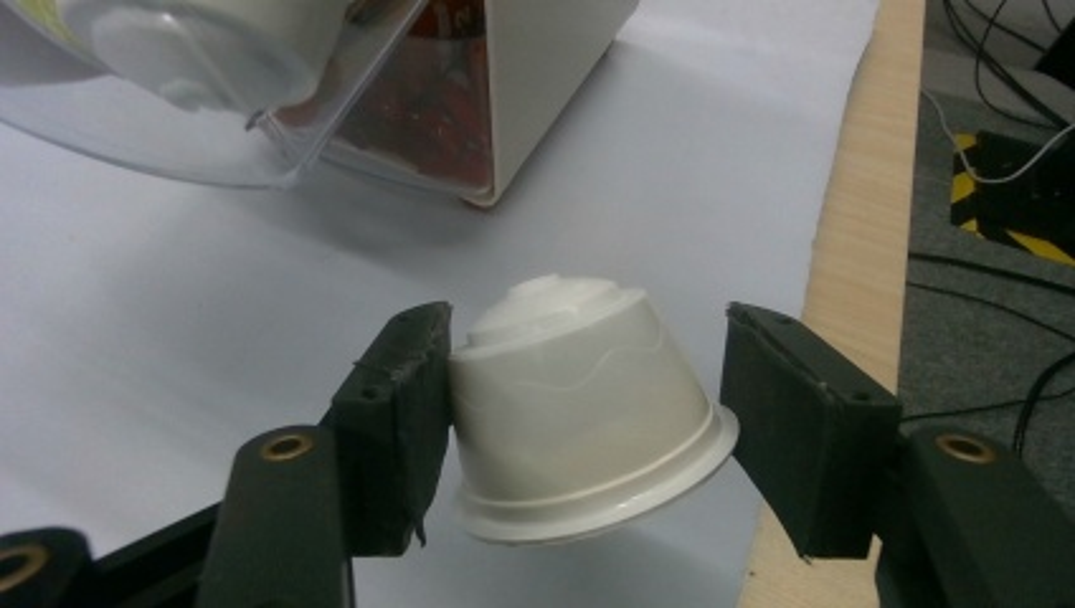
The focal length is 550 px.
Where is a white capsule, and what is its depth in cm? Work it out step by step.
Pixel: (584, 406)
Edges: (456, 415), (706, 395)
Size in the image = sqrt((706 - 456)^2 + (415 - 395)^2) = 251 px
Real size ≈ 4.1 cm
Distance = focal length * real size / size in the image = 550 * 4.1 / 251 = 9.0 cm
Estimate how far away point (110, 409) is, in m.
0.173
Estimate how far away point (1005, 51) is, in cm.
150.7
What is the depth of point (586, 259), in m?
0.209
